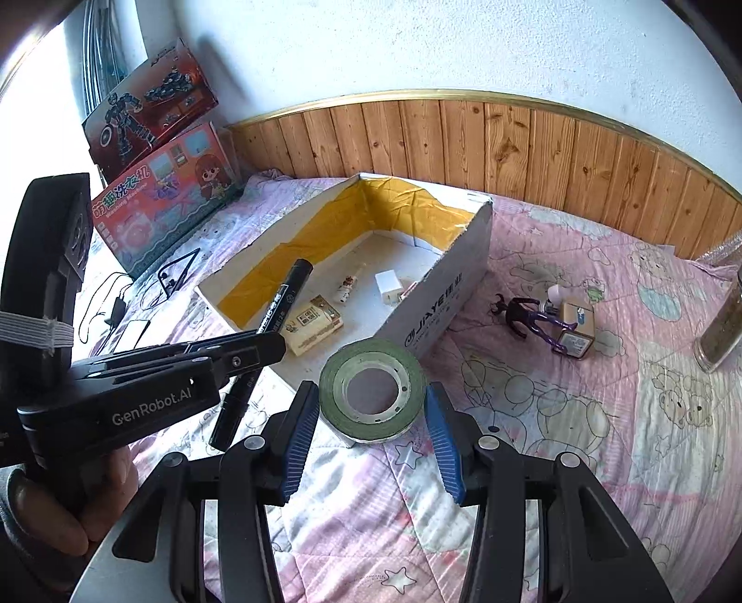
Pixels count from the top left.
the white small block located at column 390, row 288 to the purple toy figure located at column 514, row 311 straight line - 161 millimeters.
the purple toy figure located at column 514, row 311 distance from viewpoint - 317 millimeters.
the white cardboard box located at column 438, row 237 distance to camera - 406 millimeters.
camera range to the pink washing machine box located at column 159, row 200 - 618 millimeters.
